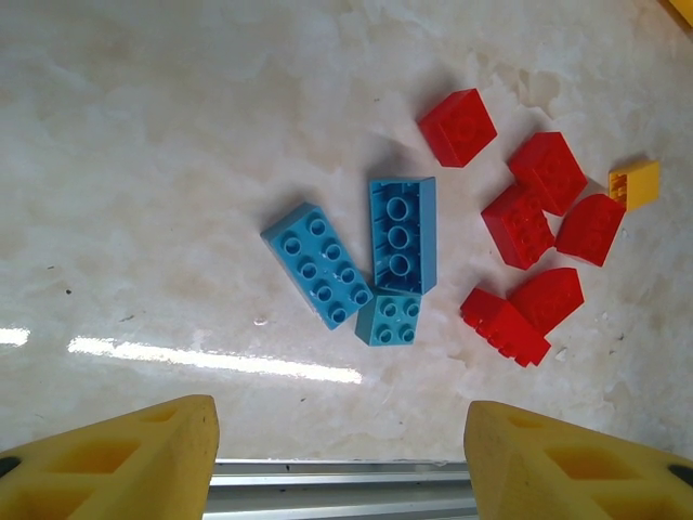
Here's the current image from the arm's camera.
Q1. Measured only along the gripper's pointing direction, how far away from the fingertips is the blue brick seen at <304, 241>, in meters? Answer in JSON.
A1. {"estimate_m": 0.132}

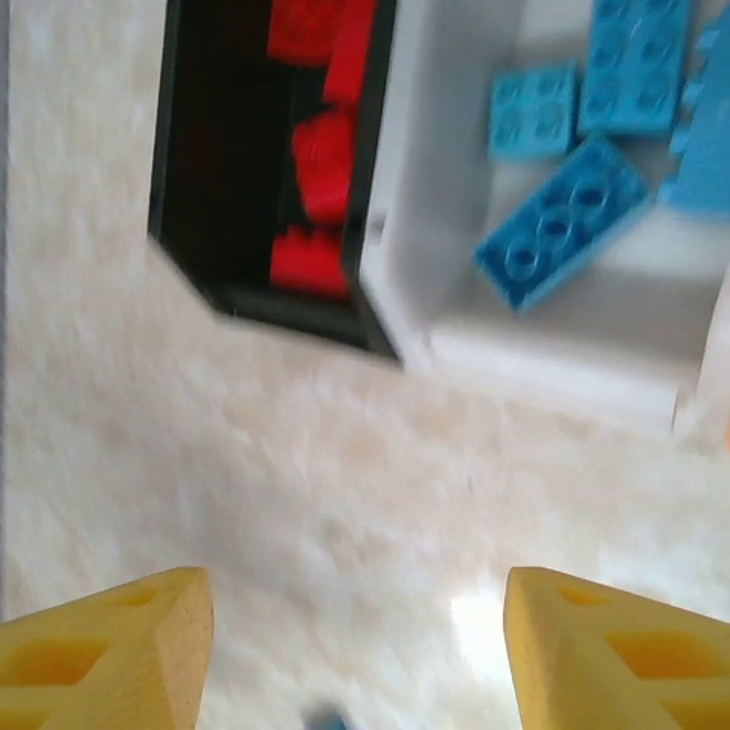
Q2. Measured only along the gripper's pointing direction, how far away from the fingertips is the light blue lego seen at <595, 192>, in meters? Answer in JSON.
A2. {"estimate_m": 0.159}

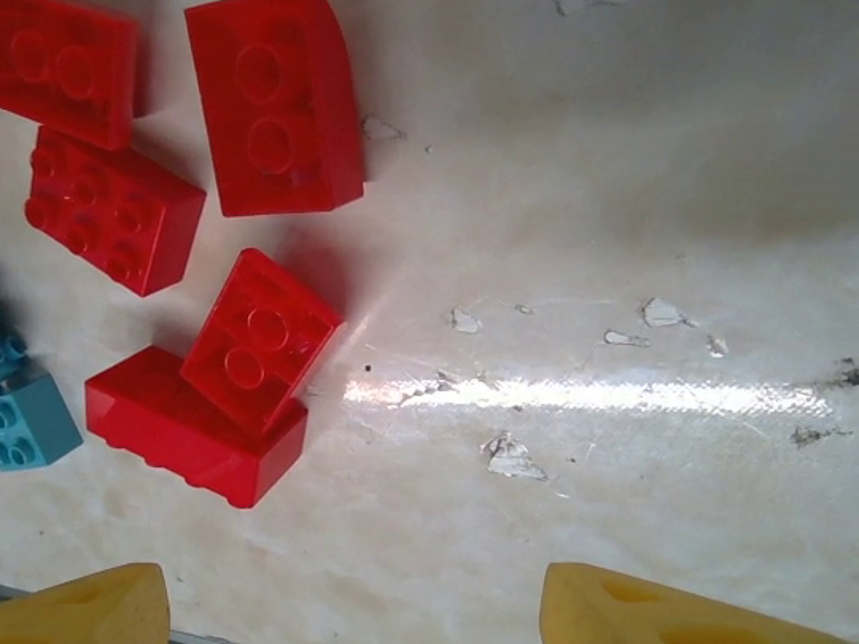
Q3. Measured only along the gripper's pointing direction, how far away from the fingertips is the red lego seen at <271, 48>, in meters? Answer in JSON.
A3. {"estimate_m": 0.086}

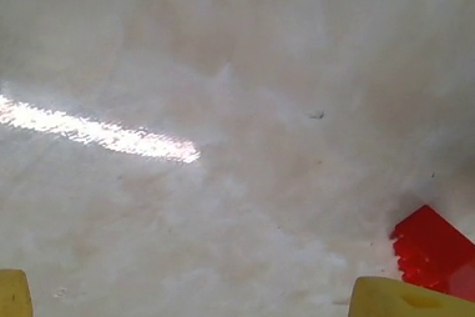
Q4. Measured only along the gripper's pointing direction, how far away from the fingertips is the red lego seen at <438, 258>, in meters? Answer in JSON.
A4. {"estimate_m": 0.095}

